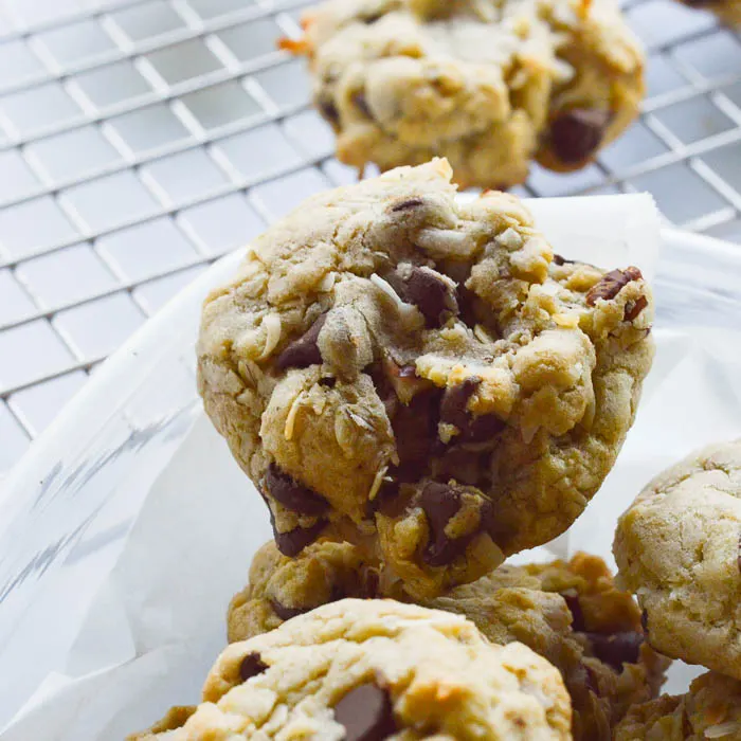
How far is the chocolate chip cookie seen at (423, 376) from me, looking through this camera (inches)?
About 9.6 in.
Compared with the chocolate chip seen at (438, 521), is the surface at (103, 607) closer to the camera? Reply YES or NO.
NO
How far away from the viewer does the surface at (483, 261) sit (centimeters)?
25.3 cm, roughly.
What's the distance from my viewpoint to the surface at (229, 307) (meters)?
About 0.259 m from the camera.
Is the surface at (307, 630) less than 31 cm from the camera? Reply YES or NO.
YES
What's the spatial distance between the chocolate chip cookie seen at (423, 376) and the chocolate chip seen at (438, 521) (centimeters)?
Straight line: 2.0 cm.
